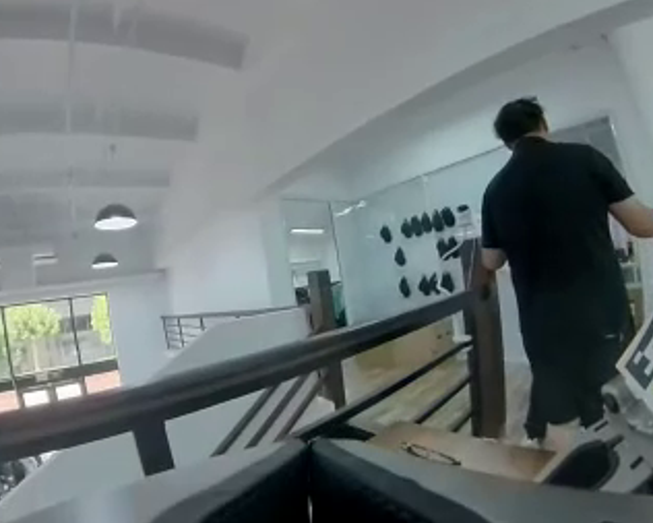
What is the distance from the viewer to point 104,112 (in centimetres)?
321.4

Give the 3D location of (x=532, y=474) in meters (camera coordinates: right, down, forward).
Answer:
(0.396, 0.390, 0.457)

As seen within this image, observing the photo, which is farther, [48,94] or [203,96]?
[203,96]

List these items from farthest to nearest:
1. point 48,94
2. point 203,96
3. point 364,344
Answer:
point 203,96, point 48,94, point 364,344

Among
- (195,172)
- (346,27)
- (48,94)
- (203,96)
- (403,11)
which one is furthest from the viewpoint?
(195,172)

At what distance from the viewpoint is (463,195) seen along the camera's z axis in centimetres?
351.7

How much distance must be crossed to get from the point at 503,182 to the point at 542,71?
3.845 feet

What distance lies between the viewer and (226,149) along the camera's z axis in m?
3.532

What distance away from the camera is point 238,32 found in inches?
107.36

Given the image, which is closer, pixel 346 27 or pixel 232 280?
pixel 346 27

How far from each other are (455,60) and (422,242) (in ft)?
8.530

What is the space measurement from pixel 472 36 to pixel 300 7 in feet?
5.568

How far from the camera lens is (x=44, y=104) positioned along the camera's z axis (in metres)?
2.641

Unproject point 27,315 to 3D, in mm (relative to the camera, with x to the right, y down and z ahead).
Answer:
(-5594, 904, 4355)

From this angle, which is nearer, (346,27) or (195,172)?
(346,27)

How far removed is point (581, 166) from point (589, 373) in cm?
77.0

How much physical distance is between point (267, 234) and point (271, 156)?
0.980 m

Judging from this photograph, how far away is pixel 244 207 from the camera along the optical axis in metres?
3.626

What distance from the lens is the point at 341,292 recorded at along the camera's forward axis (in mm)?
4379

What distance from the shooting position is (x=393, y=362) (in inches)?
149.80

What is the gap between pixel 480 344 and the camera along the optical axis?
1.445 metres

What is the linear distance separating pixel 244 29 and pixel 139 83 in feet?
4.468

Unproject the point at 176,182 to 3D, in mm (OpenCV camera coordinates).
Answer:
(-2465, -1345, 4816)
